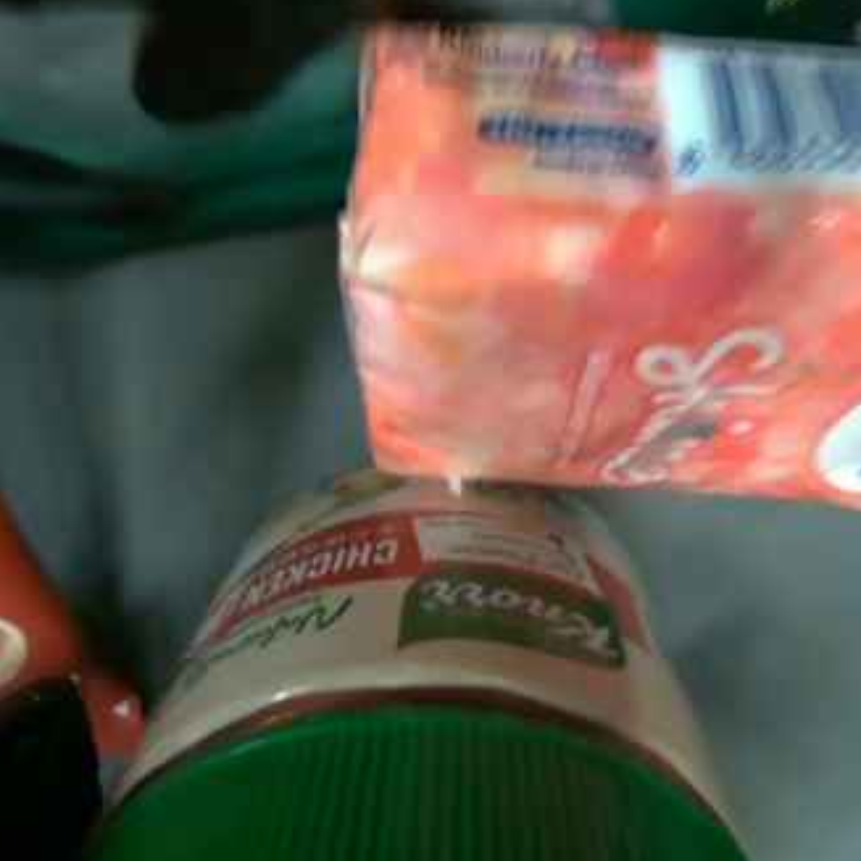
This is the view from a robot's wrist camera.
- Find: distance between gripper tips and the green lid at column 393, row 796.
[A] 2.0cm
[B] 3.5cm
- [B]
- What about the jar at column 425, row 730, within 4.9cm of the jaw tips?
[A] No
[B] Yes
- [B]
